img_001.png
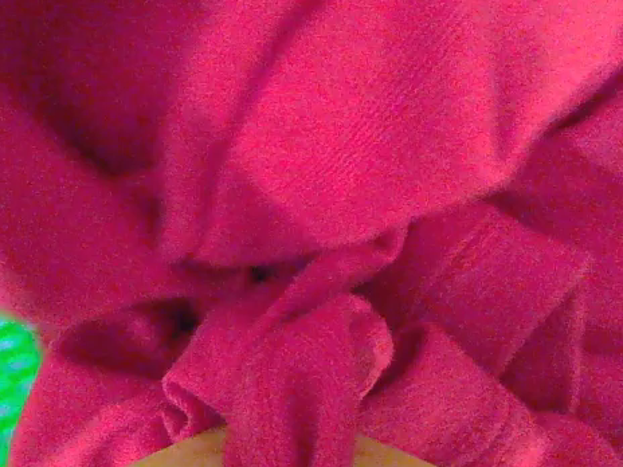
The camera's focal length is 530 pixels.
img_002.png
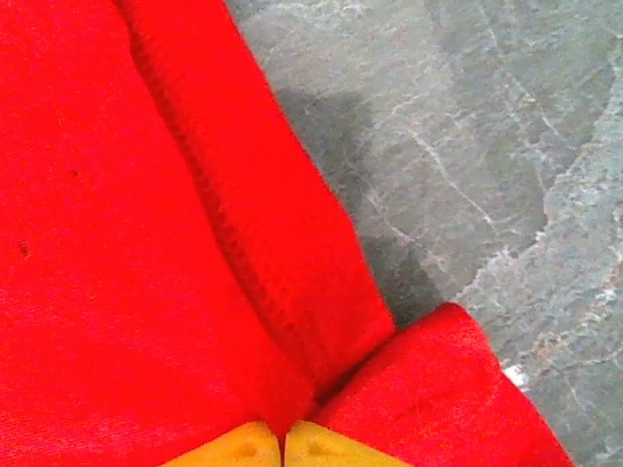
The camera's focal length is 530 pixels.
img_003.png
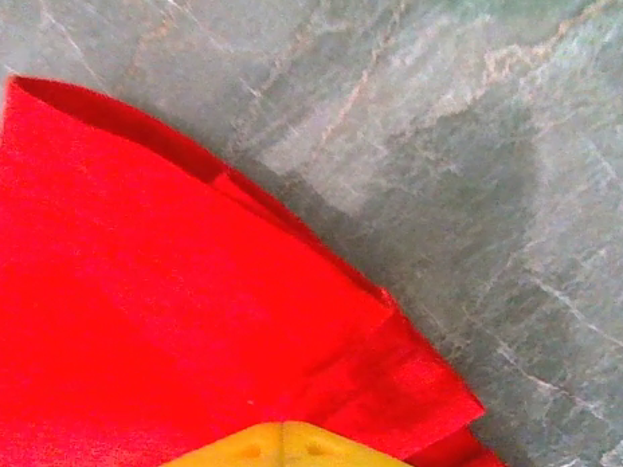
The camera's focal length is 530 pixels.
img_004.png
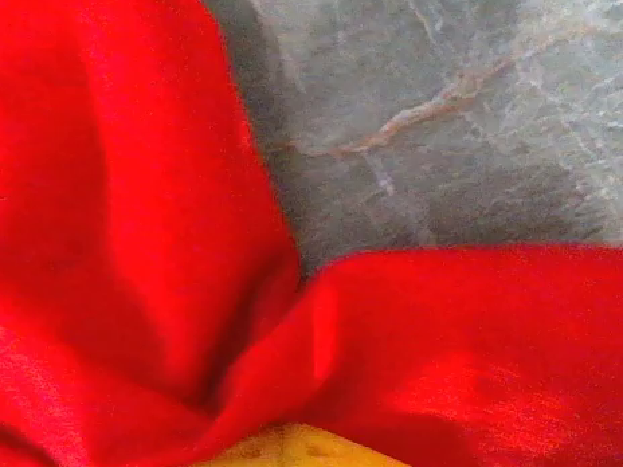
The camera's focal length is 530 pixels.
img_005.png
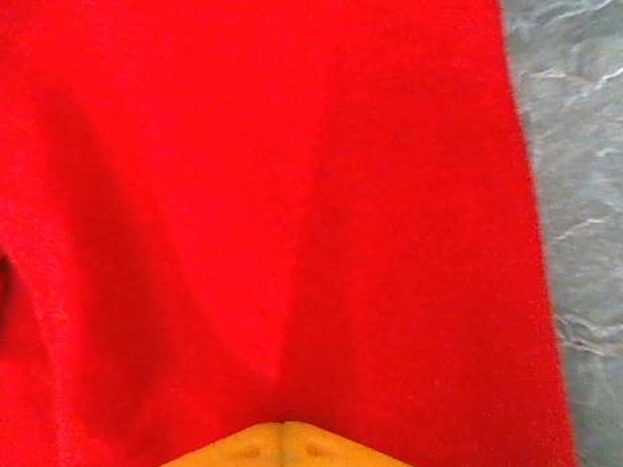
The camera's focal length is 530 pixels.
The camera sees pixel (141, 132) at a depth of 0.092 m.
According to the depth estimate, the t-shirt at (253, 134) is 0.088 m from the camera.
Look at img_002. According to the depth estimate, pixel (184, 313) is 0.114 m from the camera.
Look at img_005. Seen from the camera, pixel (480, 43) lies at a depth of 0.080 m.
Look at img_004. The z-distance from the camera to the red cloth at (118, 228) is 0.085 m.
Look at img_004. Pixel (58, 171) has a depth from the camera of 0.086 m.
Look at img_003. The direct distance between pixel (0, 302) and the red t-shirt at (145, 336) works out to 0.039 m.
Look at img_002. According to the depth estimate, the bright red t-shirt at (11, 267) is 0.115 m from the camera.
